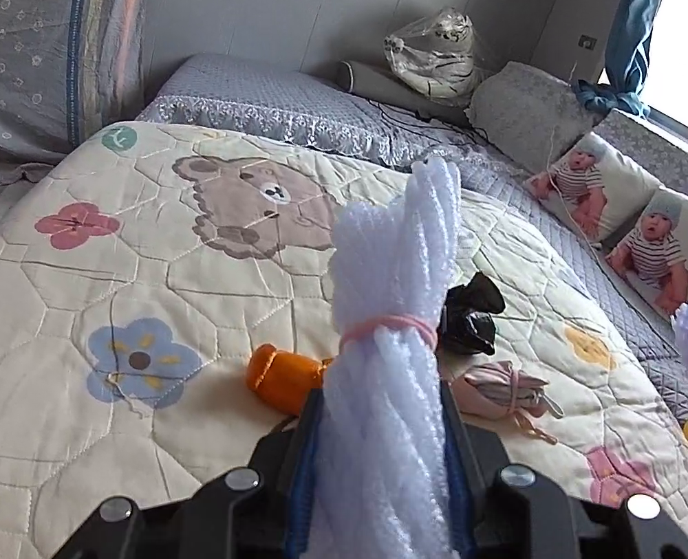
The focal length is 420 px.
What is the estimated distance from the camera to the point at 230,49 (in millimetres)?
1904

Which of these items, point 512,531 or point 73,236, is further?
point 73,236

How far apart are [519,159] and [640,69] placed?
79.5 cm

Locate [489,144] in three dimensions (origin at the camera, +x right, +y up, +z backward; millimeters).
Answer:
(721, 689, -1965)

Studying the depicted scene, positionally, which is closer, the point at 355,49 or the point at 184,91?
the point at 184,91

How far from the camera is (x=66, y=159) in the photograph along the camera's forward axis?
443mm

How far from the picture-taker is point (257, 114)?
123.3cm

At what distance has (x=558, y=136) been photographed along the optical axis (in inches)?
63.17

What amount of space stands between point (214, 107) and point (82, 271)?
1.043 m

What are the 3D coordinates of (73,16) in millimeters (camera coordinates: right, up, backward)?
(-1074, 1023, -1154)

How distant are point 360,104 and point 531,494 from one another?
188.0 centimetres

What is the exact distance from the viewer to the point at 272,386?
0.249 meters

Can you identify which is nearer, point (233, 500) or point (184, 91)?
point (233, 500)

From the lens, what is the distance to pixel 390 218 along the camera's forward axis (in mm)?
142

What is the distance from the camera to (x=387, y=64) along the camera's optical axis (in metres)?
2.042

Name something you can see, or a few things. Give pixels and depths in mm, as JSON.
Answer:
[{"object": "patterned quilt", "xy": [33, 364], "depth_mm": 218}, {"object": "pink cloth wad", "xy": [504, 388], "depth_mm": 289}, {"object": "wrapped plush tiger", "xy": [435, 46], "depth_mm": 1887}]

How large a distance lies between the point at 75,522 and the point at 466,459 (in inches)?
7.67

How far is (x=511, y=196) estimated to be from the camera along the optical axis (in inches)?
50.37
